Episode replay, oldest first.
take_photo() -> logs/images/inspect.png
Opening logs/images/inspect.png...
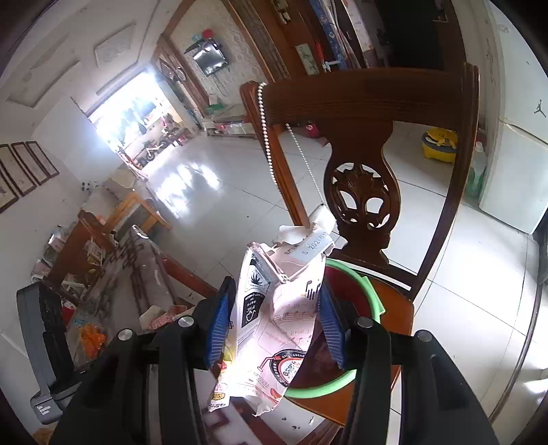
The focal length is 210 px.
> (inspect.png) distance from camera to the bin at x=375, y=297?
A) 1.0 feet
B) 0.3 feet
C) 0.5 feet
A
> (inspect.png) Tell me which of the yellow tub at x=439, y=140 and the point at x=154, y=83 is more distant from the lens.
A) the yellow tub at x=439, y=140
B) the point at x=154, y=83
B
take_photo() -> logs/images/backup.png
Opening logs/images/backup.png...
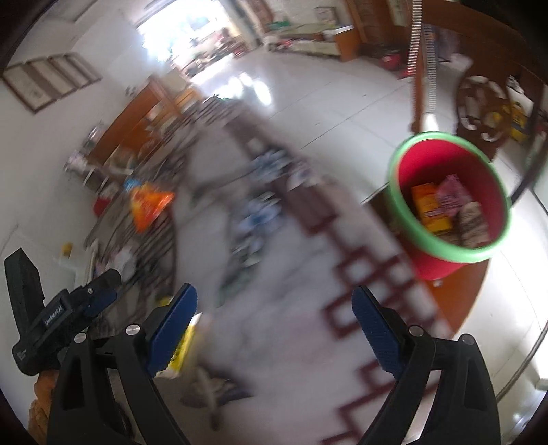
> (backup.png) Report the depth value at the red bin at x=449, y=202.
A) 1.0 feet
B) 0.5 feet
A
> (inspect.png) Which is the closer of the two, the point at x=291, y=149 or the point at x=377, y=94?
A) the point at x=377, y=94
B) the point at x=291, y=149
A
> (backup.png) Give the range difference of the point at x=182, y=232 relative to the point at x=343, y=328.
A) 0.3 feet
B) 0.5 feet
B
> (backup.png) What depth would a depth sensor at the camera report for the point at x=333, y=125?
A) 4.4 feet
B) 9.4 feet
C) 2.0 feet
A
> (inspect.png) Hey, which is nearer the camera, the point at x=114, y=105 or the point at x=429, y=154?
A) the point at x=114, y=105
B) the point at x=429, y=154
B
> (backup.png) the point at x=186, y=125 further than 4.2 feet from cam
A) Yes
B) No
B
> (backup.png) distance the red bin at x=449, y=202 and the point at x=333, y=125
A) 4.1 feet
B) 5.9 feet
A
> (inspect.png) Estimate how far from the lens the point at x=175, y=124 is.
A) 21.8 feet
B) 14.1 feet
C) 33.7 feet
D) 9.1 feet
B
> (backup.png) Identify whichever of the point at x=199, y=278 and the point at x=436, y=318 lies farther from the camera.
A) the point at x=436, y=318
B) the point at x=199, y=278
B
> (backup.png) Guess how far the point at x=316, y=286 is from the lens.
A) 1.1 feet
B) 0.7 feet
B
